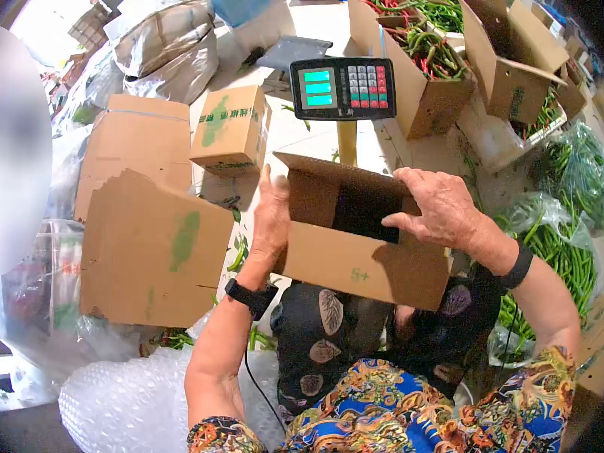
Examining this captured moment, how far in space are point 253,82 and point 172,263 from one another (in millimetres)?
855

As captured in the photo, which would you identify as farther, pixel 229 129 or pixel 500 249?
pixel 229 129

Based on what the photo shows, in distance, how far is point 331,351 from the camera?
30.9cm

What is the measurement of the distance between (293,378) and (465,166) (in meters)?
0.862

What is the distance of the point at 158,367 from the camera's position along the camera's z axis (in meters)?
0.485

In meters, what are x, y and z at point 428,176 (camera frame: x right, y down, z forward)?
(0.158, -0.063, 0.252)

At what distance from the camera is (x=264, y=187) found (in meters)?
0.363

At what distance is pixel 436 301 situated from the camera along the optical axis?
315 millimetres

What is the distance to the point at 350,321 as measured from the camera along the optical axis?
2.129ft

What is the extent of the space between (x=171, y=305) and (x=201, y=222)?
0.309 meters

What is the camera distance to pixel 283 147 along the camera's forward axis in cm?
87.1

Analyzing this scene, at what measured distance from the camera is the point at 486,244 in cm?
19.8

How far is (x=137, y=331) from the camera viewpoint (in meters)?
0.590

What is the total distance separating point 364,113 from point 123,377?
937 mm

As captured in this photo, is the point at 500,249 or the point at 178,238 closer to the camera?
the point at 500,249

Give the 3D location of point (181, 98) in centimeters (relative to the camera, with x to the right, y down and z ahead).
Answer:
(-59.8, -65.3, 91.8)

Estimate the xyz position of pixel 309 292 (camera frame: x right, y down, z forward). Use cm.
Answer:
(1.2, 9.8, 33.3)

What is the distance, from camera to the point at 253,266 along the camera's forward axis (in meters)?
0.321

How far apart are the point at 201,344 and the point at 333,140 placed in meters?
0.768

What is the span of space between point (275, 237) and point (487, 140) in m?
0.918
